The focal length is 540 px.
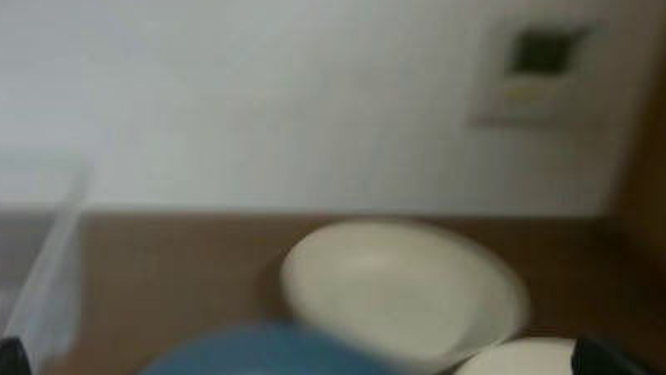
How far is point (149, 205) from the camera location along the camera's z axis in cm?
64.6

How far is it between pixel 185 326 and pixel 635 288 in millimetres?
495

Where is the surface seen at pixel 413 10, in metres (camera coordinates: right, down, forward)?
(0.091, -0.202, 0.615)

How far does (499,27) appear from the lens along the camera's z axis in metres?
0.65

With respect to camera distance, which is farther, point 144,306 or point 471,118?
point 471,118

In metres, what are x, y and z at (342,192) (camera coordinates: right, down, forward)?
(0.011, 0.006, 0.697)

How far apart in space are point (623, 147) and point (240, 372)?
0.63m

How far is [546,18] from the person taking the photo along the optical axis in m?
0.65

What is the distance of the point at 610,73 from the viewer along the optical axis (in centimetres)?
70.6

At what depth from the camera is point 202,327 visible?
463 mm

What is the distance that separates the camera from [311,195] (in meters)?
0.69

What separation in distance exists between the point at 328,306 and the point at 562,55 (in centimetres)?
43.3

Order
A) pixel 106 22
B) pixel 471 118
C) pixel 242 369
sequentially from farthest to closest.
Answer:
pixel 471 118
pixel 106 22
pixel 242 369

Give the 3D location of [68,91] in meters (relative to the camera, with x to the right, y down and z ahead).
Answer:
(-0.295, -0.107, 0.571)

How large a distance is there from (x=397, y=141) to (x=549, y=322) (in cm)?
26.9

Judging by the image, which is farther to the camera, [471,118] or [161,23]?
[471,118]

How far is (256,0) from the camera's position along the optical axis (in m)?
0.57

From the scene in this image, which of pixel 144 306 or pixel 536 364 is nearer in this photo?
pixel 536 364

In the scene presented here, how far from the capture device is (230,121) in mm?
625

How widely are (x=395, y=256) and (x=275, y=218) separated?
0.559 ft

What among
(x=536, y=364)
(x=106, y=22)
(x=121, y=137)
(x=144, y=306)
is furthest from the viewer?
(x=121, y=137)

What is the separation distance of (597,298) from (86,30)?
61.9cm

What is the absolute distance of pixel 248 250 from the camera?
588 millimetres
